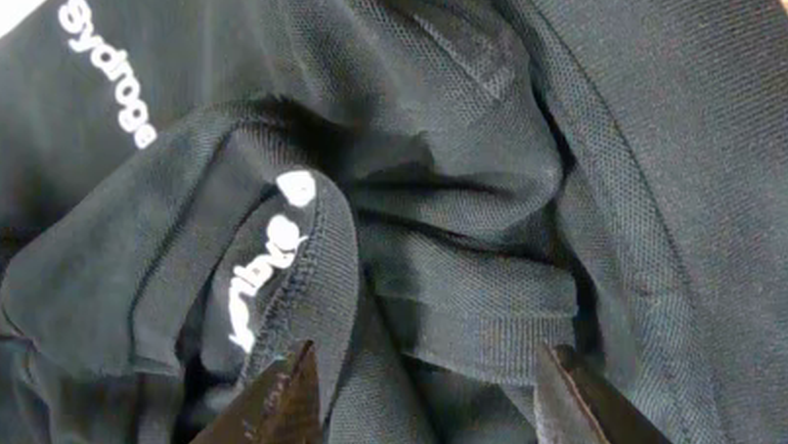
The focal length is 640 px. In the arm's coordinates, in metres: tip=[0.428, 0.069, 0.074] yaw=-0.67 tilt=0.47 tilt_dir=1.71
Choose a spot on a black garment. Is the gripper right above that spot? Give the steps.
Black garment: at (458, 20)
Going straight down, the gripper lands at: (522, 271)
Error right in the picture ≈ -0.011 m
Error up in the picture ≈ 0.055 m
Picture right, in the arm's axes = (cos(yaw), sin(yaw)) = (cos(-0.67), sin(-0.67)) = (0.784, -0.621)
Picture up, in the arm's axes = (-sin(yaw), cos(yaw)) = (0.621, 0.784)
Move = error right × picture right + error up × picture up = -0.011 × (0.784, -0.621) + 0.055 × (0.621, 0.784) = (0.026, 0.050) m
Goal = tip + move = (0.428, 0.069) + (0.026, 0.050) = (0.454, 0.119) m
Distance to move = √(0.026² + 0.050²) = 0.056 m
Lined up (within 0.02 m)? 0.056 ≥ 0.02, so no
